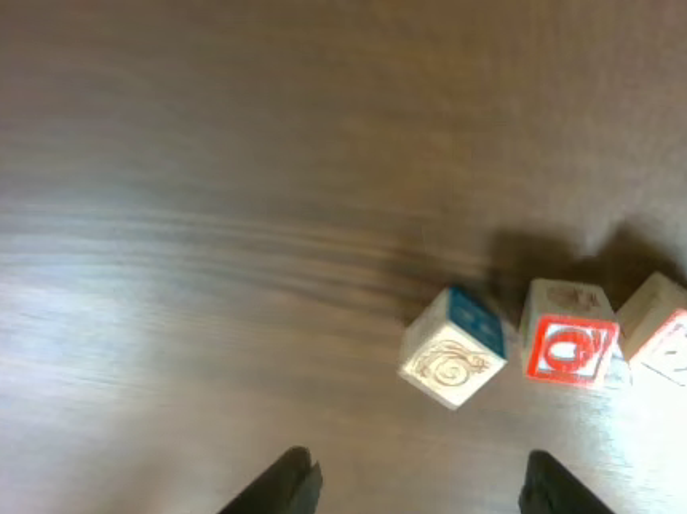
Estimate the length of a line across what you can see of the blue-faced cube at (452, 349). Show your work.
Physical span: about 4.6 cm
Endpoints: (418, 387), (490, 310)
Span in pixels = sqrt((490 - 418)^2 + (387 - 310)^2) = 105 px
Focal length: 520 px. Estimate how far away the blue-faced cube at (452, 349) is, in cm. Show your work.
Distance from the camera = focal length * physical span / span in pixels = 520 * 4.6 / 105 = 22.8 cm
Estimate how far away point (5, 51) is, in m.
0.210
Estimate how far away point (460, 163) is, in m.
0.209
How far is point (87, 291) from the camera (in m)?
0.256
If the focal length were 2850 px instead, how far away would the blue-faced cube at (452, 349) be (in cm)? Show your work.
Distance from the camera = focal length * physical span / span in pixels = 2850 * 4.6 / 105 = 124.9 cm
